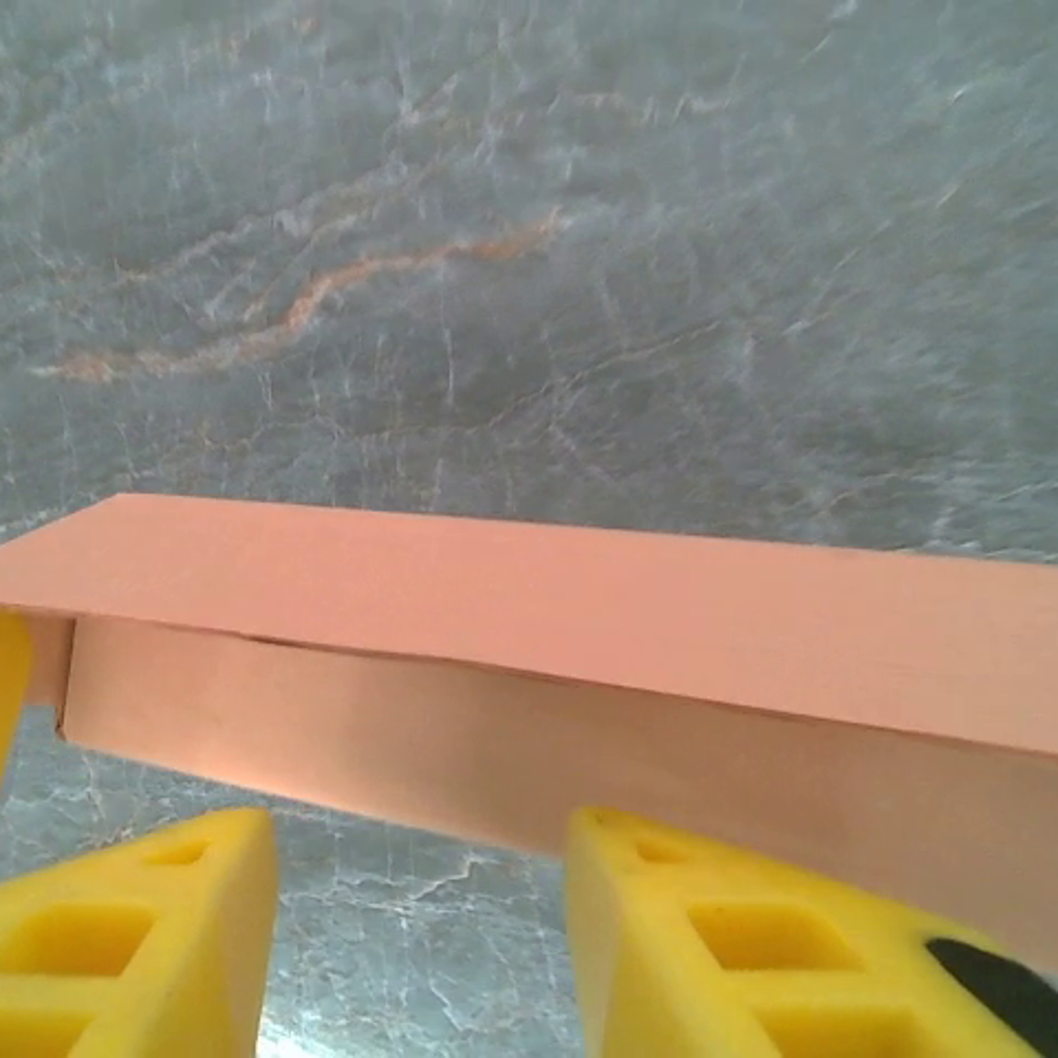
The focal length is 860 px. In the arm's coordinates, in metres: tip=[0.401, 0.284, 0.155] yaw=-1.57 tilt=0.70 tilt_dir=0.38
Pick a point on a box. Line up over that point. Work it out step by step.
Box: pixel (585, 664)
Where the gripper would land: (495, 801)
Offset right in the picture: about 0.018 m
Offset up in the picture: about 0.020 m
Picture right, in the arm's axes = (cos(yaw), sin(yaw)) = (cos(-1.57), sin(-1.57)) = (0.001, -1.000)
Picture up, in the arm's axes = (-sin(yaw), cos(yaw)) = (1.000, 0.001)
Move = offset right * picture right + offset up * picture up = 0.018 * (0.001, -1.000) + 0.020 * (1.000, 0.001) = (0.020, -0.018) m
Target = tip + move = (0.401, 0.284) + (0.020, -0.018) = (0.421, 0.266) m
Length of the move = sqrt(0.020^2 + (-0.018)^2) = 0.027 m
Lined up to begin with (within 0.02 m)? 0.027 >= 0.02, so no
